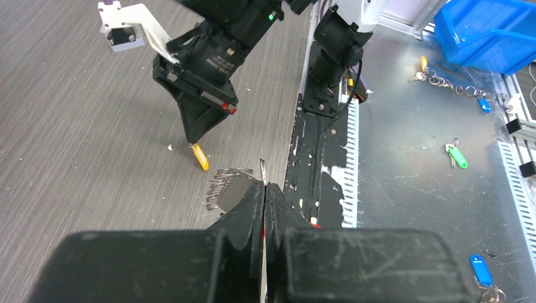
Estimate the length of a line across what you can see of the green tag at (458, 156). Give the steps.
Actual size ≈ 4.9 cm
Endpoints: (450, 147), (467, 166)
Apparent size = √((467 - 450)² + (166 - 147)²) = 25 px
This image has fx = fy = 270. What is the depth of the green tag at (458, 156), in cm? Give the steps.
Distance from the camera = focal length · actual size / apparent size = 270 · 4.9 / 25 = 52.9 cm
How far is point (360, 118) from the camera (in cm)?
54.8
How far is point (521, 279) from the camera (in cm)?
46.0
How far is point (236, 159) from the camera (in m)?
0.449
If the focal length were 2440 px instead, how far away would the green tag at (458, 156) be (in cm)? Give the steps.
Distance from the camera = focal length · actual size / apparent size = 2440 · 4.9 / 25 = 478.2 cm
